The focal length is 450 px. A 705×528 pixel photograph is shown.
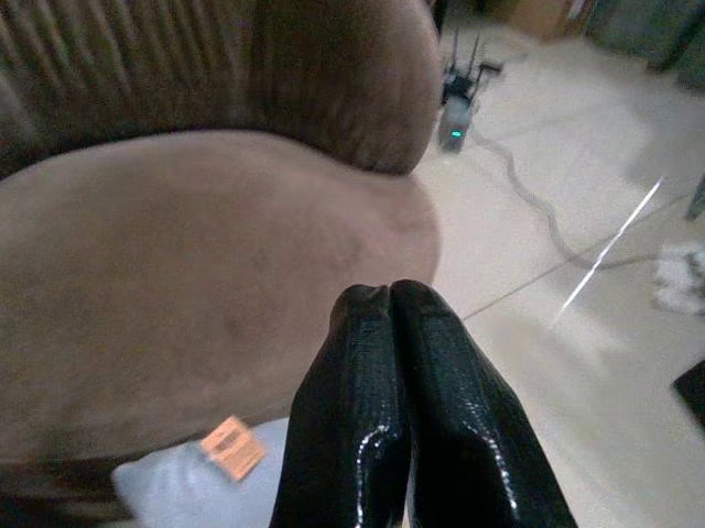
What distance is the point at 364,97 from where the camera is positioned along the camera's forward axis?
2.215 ft

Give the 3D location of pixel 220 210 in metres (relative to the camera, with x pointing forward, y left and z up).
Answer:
(0.599, 0.174, 0.066)

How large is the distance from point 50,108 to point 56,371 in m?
0.426

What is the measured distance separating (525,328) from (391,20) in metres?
0.725

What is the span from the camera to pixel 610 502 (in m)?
0.794

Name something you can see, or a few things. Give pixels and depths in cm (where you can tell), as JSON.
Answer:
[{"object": "grey pillow", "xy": [187, 483], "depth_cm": 39.7}, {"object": "green light", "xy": [454, 134]}]

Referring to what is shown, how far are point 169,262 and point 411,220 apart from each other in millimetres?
349

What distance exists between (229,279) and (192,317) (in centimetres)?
6.2

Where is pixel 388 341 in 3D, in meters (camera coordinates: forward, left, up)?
(0.069, -0.006, -0.013)

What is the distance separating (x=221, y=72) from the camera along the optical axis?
73.2 cm

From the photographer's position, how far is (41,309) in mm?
465

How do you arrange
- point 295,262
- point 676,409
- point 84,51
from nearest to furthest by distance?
point 295,262 < point 84,51 < point 676,409

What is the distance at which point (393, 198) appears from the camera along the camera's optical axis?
71.1 centimetres

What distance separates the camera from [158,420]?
43.9cm

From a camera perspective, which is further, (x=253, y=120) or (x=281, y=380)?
(x=253, y=120)

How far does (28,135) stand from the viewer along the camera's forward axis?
2.135 ft

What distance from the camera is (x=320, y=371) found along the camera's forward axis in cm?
6.8

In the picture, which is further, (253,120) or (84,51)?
(253,120)
